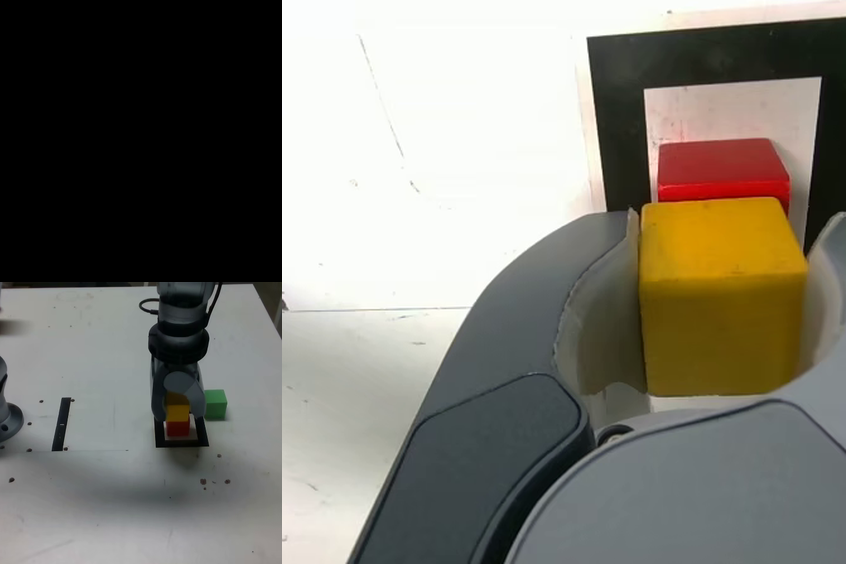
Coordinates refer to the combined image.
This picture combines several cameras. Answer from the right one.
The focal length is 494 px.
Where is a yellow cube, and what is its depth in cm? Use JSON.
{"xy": [718, 293], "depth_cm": 11.4}
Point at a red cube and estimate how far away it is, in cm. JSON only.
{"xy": [721, 170], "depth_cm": 15.5}
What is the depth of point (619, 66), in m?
0.17
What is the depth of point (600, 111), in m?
0.18
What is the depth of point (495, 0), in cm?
16.2
